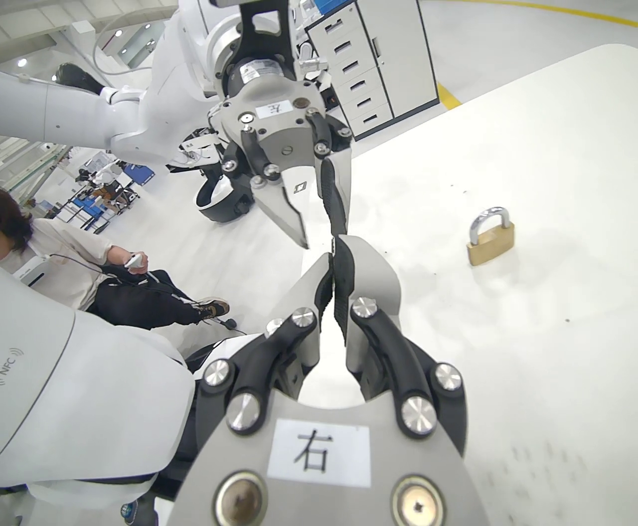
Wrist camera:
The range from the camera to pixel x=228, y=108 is 0.164 m.
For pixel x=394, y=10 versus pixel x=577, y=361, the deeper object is pixel x=394, y=10.
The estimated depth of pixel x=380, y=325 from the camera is 0.075 m.
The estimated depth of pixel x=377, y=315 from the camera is 0.078 m.
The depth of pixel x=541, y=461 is 0.138 m.
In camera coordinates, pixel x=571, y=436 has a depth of 0.138 m.
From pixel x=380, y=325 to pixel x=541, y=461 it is 0.176 m.
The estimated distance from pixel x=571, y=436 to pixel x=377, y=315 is 0.183 m.
